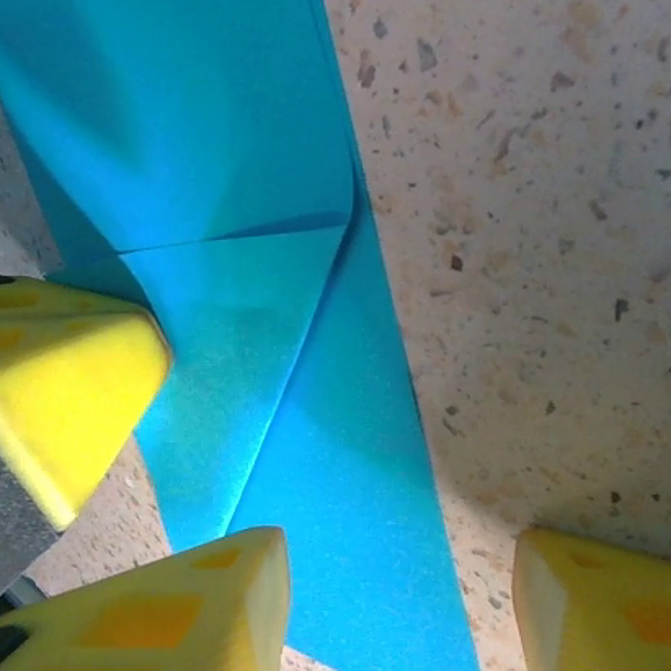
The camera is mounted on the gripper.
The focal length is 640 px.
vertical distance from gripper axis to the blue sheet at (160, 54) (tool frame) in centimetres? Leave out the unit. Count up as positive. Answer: +6.5
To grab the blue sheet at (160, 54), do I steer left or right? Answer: left
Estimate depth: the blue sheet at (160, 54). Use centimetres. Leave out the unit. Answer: 11.0
